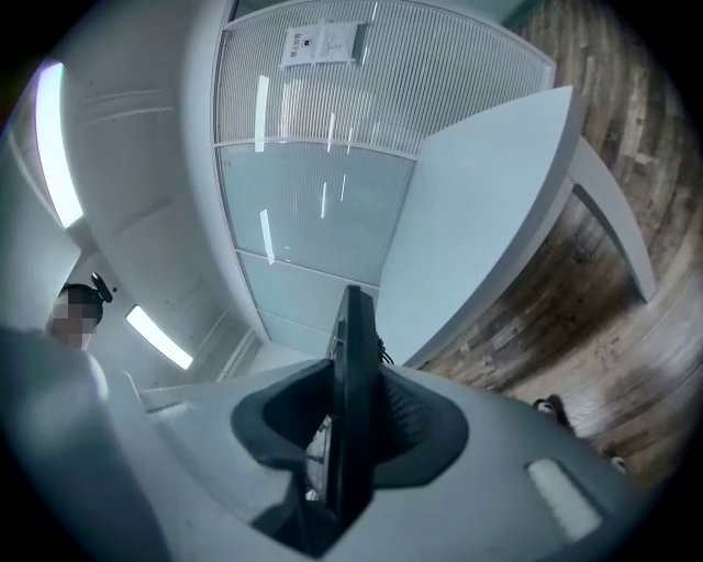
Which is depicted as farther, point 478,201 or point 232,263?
point 232,263

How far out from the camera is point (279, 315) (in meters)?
2.25

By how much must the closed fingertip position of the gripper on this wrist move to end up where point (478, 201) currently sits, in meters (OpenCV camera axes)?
(0.196, -0.170, 0.093)

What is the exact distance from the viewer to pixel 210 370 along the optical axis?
2.31m

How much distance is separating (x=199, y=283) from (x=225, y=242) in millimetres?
1254

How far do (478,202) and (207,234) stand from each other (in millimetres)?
2339

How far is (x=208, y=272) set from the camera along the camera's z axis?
1.99 metres

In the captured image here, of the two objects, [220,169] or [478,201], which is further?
[220,169]

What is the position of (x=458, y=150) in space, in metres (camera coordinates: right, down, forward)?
(0.251, -0.302, 0.292)

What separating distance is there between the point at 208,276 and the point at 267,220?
1.66m

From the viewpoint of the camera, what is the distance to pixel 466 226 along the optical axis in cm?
22.7

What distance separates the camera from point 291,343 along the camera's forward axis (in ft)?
9.08

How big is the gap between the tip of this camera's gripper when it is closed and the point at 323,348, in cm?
274.4

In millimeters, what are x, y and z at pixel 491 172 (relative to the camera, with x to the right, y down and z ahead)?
(196, -150, 168)

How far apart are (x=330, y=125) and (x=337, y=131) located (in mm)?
61

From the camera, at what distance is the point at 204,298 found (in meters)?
2.23

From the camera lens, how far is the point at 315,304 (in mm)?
1899

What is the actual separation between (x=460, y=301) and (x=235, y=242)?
1.97 m

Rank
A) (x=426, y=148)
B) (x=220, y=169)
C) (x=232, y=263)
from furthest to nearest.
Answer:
(x=232, y=263)
(x=220, y=169)
(x=426, y=148)

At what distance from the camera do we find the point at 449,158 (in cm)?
34.7

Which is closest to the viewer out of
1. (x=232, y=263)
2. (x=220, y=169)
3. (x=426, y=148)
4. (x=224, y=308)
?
(x=426, y=148)

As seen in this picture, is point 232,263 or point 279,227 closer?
point 279,227

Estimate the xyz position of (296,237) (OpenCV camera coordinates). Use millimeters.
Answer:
(-484, -364, 1379)

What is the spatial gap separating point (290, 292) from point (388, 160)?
63.73 inches

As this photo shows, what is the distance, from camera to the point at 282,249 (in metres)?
1.49

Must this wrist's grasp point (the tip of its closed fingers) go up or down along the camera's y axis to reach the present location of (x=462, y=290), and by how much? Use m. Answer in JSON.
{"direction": "up", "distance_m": 0.038}

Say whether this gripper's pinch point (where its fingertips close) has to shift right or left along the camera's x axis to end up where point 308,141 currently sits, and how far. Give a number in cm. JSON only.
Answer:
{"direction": "left", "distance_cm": 27.5}
